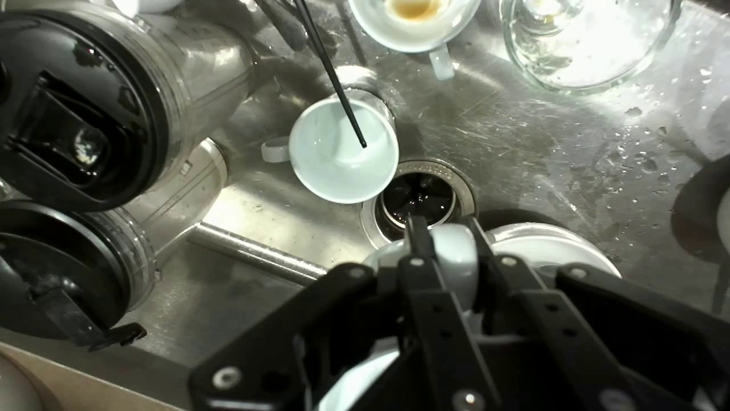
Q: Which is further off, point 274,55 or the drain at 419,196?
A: The drain at 419,196.
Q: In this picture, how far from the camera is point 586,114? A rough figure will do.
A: 36 centimeters.
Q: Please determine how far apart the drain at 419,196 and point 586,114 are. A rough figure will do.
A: 17 centimeters.
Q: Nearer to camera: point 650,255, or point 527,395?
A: Point 527,395.
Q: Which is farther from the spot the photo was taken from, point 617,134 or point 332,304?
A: Point 617,134.
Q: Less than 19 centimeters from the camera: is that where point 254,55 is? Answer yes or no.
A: No.
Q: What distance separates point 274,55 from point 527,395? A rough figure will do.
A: 35 centimeters.
